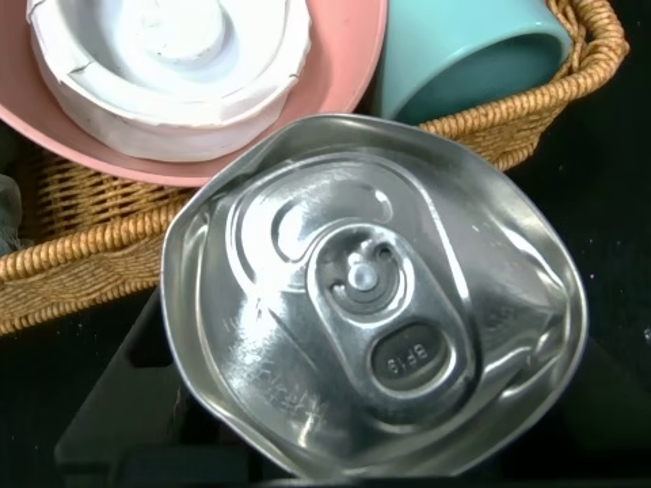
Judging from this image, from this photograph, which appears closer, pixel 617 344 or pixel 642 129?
pixel 617 344

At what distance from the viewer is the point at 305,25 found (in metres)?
0.165

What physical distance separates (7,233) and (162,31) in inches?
4.06

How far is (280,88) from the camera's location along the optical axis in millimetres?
162

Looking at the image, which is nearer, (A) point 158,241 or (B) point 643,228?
(A) point 158,241

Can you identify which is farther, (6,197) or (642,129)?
(642,129)

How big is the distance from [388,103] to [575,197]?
0.383 ft

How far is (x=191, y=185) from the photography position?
13.6 centimetres

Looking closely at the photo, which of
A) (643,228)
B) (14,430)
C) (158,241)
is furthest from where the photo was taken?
(643,228)

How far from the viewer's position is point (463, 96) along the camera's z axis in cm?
17.6

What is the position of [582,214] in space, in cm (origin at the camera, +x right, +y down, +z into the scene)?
(12.5, -1.4, 22.1)

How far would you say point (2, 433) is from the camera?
0.608 feet

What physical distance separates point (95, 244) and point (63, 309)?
0.075 metres

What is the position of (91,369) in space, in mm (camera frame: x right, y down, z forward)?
(-108, 58, 194)

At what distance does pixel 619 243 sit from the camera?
0.217 m

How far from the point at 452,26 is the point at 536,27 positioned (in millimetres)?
29

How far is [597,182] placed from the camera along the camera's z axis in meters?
0.226

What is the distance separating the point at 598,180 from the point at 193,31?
0.665 ft

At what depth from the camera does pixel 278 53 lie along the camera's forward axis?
16.4 cm

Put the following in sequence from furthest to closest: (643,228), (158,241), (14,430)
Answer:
(643,228), (14,430), (158,241)

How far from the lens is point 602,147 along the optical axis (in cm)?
23.2

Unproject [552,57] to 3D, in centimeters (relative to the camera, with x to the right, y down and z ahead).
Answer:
(8.7, -7.2, 17.2)

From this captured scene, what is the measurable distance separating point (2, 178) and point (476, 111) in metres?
0.188
